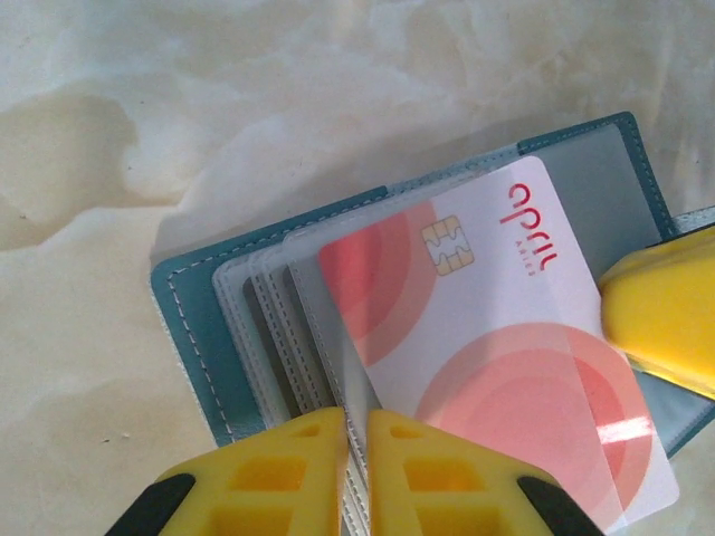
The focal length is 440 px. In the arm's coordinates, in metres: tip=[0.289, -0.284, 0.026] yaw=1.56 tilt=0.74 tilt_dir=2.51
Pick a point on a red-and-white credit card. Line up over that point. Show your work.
Red-and-white credit card: at (492, 369)
Where the gripper would land: (327, 420)
Gap right in the image ≈ 0.025 m
Gap up in the image ≈ 0.013 m
Image right, in the arm's axes = (cos(yaw), sin(yaw)) = (cos(1.56), sin(1.56)) = (0.011, 1.000)
Image up, in the arm's axes = (-sin(yaw), cos(yaw)) = (-1.000, 0.011)
Move = gap right × image right + gap up × image up = 0.025 × (0.011, 1.000) + 0.013 × (-1.000, 0.011) = (-0.013, 0.025) m
Target = tip + move = (0.289, -0.284) + (-0.013, 0.025) = (0.276, -0.259) m
Length of the move = √((-0.013)² + 0.025²) = 0.028 m
Lined up before moving (within 0.02 m)? 0.028 ≥ 0.02, so no
